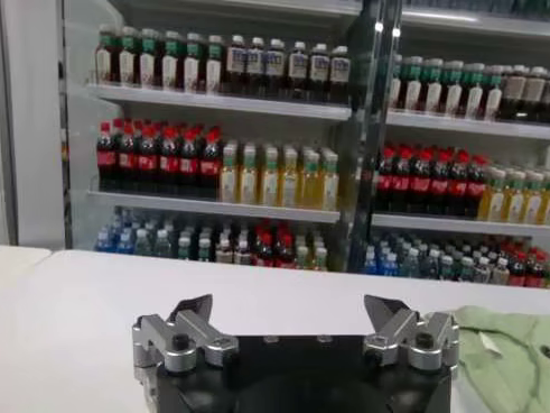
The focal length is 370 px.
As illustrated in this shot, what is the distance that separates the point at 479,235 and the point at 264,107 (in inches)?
43.32

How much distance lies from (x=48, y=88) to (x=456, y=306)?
1.98 m

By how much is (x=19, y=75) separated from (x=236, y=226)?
1305mm

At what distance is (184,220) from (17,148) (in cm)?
103.8

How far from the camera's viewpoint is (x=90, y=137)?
1298mm

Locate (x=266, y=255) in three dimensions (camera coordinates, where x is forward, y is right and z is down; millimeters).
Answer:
(1351, -33, 178)

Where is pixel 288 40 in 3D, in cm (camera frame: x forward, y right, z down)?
(150.1, 5.4, -66.6)

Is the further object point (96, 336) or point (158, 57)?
point (158, 57)

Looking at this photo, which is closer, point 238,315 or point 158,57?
point 238,315

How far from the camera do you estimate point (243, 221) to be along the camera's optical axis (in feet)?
5.11

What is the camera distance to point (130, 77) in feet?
4.05

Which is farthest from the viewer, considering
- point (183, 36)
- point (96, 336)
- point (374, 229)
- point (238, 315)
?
point (374, 229)

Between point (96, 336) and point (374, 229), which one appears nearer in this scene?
point (96, 336)

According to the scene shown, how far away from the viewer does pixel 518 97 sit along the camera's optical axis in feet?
4.36

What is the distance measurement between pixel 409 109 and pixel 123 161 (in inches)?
40.13

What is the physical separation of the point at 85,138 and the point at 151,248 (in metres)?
0.45

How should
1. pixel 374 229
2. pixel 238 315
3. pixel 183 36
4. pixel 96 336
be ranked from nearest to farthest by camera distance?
pixel 96 336, pixel 238 315, pixel 183 36, pixel 374 229

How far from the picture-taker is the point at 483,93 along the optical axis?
1331 millimetres

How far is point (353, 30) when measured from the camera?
1294 millimetres

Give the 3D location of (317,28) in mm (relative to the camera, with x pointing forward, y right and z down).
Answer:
(1431, 163, -682)

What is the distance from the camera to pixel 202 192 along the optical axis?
1318 mm

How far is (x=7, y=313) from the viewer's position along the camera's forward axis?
0.42m

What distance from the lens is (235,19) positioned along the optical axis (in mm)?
1467
